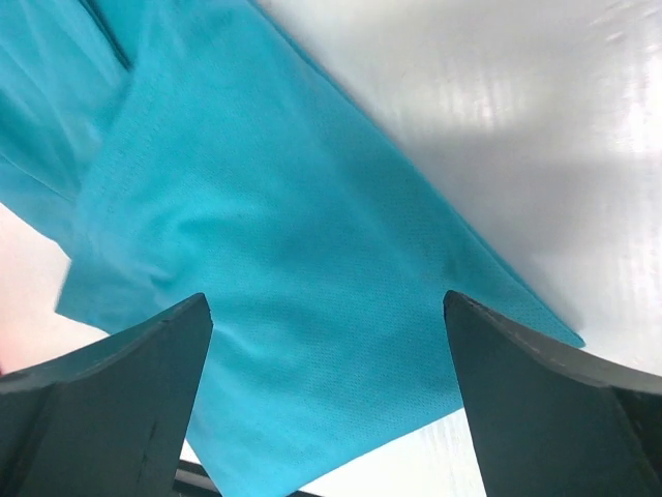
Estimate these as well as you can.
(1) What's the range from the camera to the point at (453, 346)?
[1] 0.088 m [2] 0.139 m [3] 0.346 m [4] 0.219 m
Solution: [2]
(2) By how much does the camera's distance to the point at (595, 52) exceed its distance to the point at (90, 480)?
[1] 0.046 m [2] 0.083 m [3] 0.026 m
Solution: [1]
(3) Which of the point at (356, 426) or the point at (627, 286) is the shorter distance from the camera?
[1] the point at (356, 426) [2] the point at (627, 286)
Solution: [2]
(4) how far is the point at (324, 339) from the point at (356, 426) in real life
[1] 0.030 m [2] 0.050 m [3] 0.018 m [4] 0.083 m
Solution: [2]
